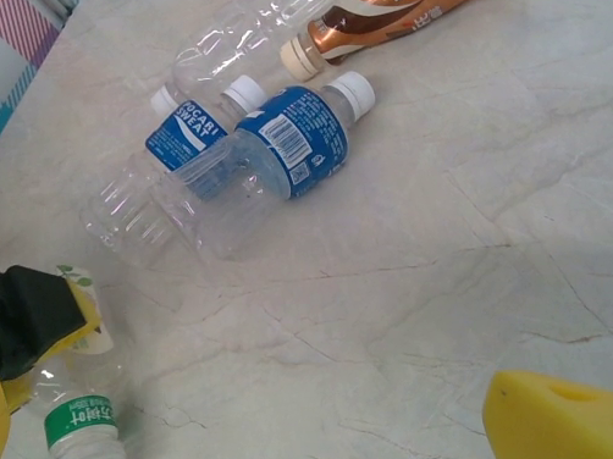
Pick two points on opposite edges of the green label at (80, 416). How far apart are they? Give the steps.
Physical span ≈ 3.8 cm
Opposite edges: (46, 428), (112, 407)
Span in the image = √((112 - 46)² + (428 - 407)²) = 69 px
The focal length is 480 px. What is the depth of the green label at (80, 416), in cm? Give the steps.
Depth = focal length · physical span / span in the image = 480 · 3.8 / 69 = 26.4 cm
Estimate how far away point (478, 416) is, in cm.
21.2
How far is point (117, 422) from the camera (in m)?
0.31
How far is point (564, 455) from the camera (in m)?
0.07
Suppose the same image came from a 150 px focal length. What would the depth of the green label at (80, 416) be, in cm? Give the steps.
Depth = focal length · physical span / span in the image = 150 · 3.8 / 69 = 8.3 cm
